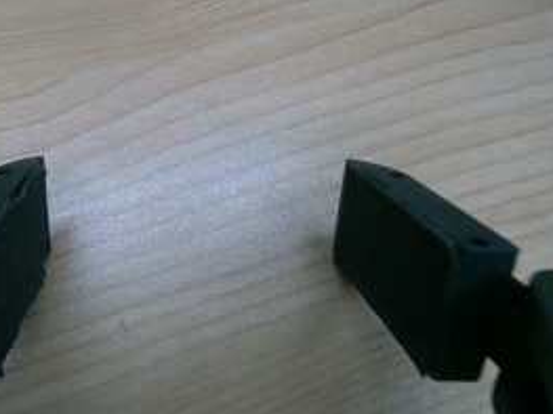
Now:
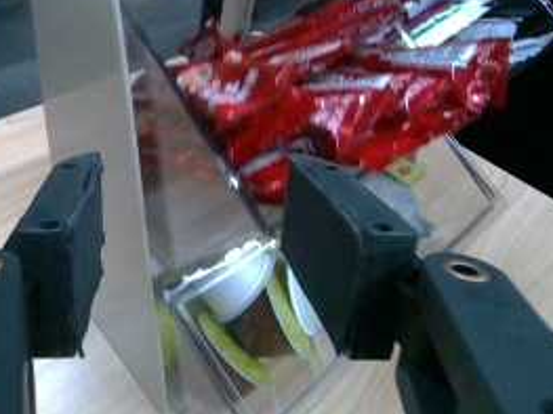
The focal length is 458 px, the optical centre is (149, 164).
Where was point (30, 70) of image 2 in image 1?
out of view
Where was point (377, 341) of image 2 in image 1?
on the gripper
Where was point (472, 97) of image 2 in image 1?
out of view
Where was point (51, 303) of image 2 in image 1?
on the gripper
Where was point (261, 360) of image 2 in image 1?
out of view
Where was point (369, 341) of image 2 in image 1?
on the gripper
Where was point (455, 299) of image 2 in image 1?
on the gripper
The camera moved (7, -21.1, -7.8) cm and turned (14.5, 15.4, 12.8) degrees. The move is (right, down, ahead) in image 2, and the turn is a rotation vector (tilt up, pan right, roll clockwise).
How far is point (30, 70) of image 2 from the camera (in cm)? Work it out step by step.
Same point in image 1: out of view, so can't triangulate
Depth ≈ 165.4 cm
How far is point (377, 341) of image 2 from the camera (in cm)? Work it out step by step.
Same point in image 1: it moves with the camera, so can't triangulate
Depth ≈ 7.5 cm
